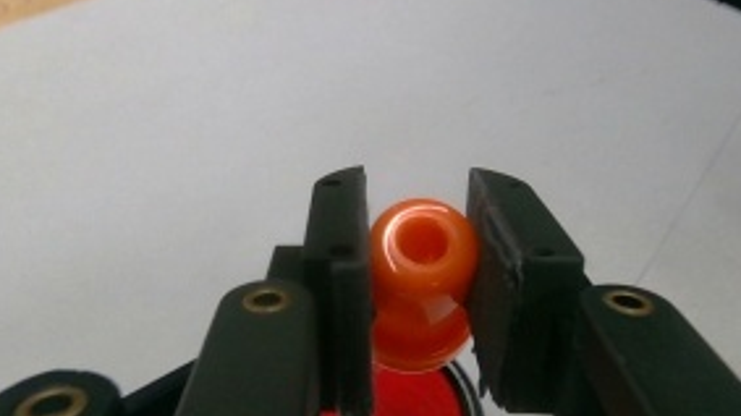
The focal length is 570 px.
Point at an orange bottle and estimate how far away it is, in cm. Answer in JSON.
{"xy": [420, 236], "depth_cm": 10.3}
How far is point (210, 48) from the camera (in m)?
0.275
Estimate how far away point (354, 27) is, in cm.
30.5
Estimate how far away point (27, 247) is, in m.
0.191
